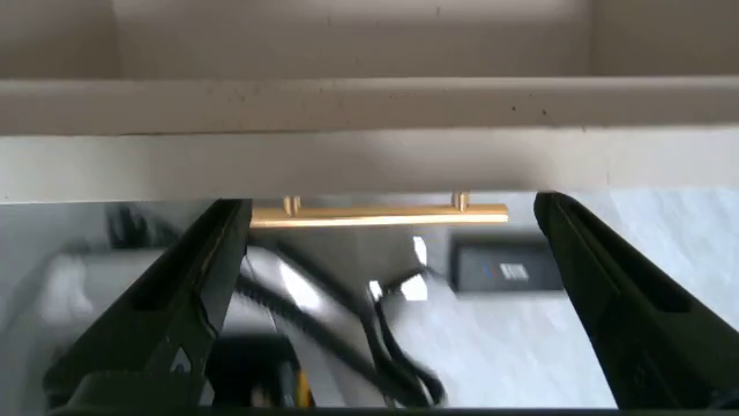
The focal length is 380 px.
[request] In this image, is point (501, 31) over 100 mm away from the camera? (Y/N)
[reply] Y.
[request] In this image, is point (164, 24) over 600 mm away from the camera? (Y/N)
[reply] N.
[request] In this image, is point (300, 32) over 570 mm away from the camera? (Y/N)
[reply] N.
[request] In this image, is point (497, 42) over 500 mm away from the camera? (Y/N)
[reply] N.
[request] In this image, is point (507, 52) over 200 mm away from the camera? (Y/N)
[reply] Y.
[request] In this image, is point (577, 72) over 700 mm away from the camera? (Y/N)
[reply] N.
